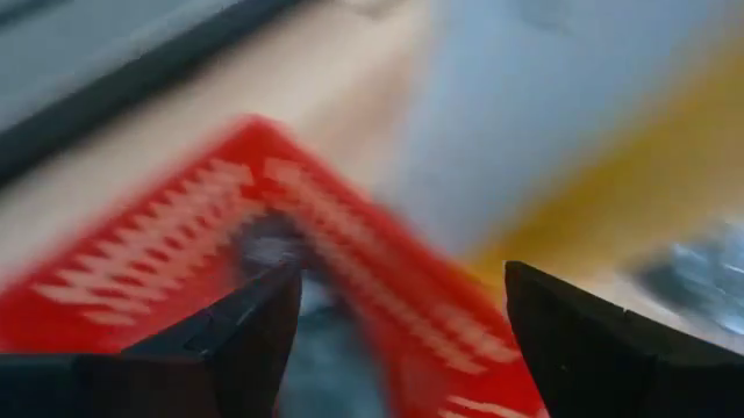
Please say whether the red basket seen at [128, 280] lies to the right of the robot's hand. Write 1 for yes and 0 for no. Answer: 0
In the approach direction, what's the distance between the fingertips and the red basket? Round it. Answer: ~1 inch.
